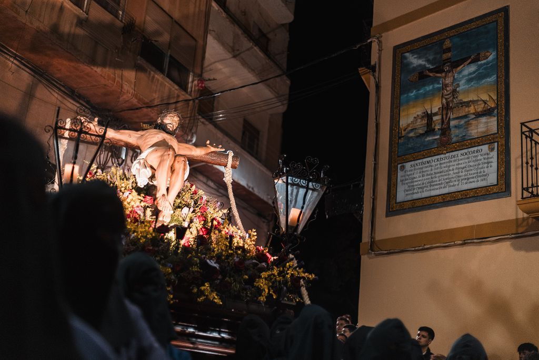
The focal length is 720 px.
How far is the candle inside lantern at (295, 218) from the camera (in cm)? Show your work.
Endpoints: (297, 208), (292, 226)
True size ~ 17.0 cm
Size in pixels = sqrt((297 - 292)**2 + (226 - 208)**2) = 19 px
Distance = focal length * true size / size in pixels = 720 * 17.0 / 19 = 644.2 cm
